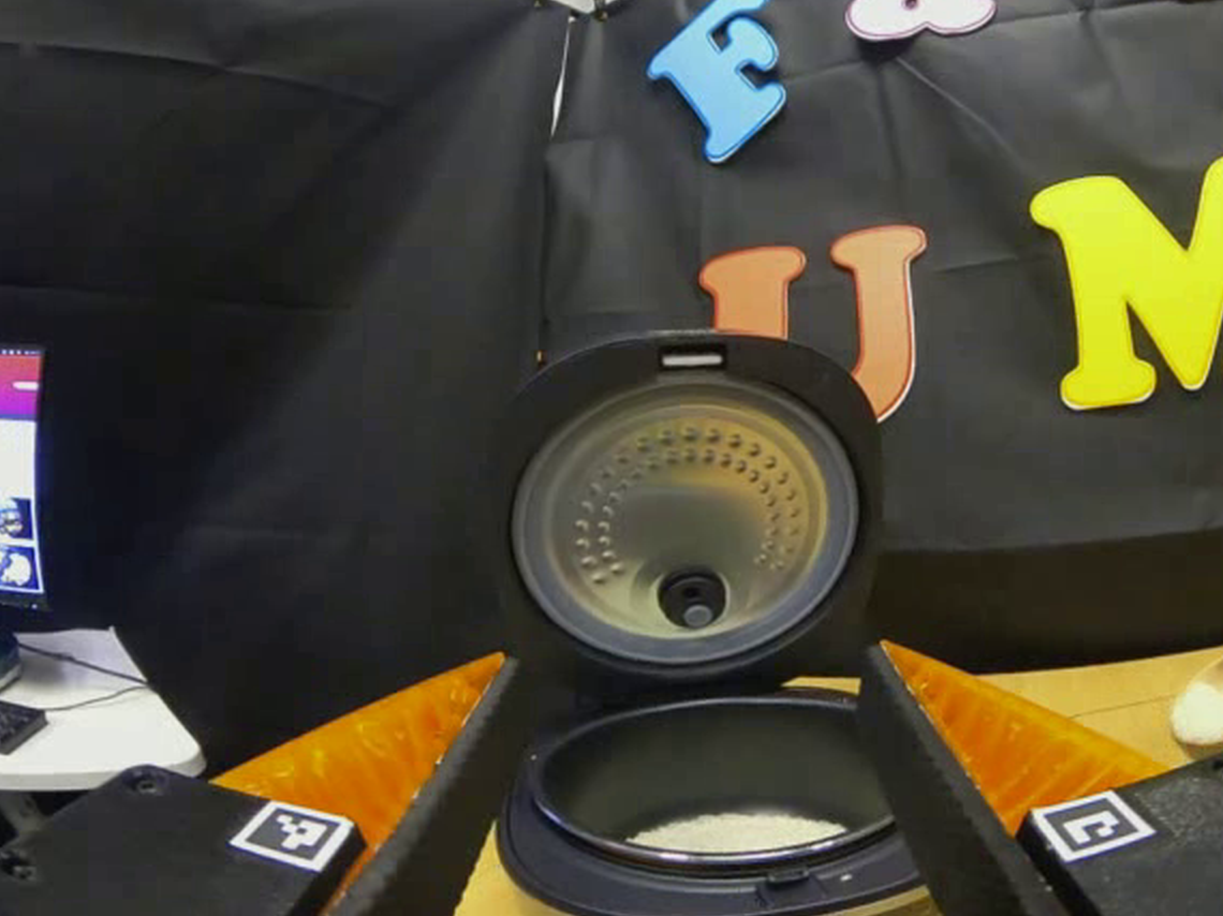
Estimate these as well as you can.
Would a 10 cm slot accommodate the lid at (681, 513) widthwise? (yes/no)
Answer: no
